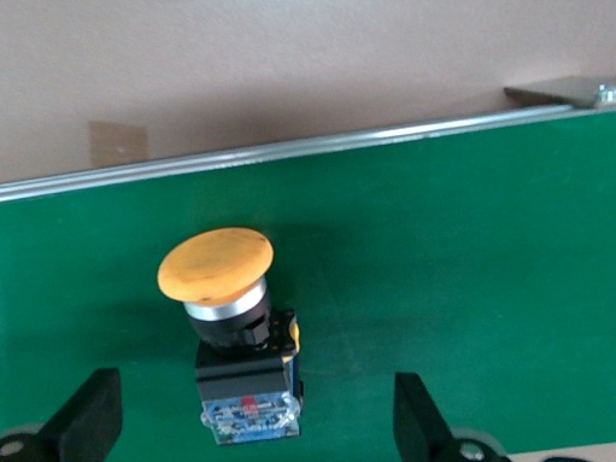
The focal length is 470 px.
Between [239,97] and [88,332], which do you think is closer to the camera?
[88,332]

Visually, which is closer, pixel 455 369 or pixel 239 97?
pixel 455 369

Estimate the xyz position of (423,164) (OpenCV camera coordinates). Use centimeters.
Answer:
(4.0, -2.3, 16.2)

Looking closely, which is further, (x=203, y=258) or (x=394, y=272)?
(x=394, y=272)

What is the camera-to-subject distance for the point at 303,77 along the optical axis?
8.52 inches

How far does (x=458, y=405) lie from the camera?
20.0 cm

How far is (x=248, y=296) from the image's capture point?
15.0 cm

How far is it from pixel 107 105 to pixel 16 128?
0.049 meters

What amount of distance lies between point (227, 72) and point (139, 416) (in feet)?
0.519

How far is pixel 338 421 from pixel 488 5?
0.194 meters

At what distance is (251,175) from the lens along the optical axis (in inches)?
6.37

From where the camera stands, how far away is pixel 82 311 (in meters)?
0.181

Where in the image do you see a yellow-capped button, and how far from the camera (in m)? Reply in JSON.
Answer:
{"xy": [232, 333], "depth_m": 0.151}

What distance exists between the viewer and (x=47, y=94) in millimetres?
217

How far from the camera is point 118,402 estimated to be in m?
0.150

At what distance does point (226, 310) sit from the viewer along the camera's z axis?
0.484 feet

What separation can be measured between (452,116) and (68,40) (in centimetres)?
18.4

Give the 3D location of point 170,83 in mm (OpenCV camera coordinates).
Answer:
(-65, -70, 216)
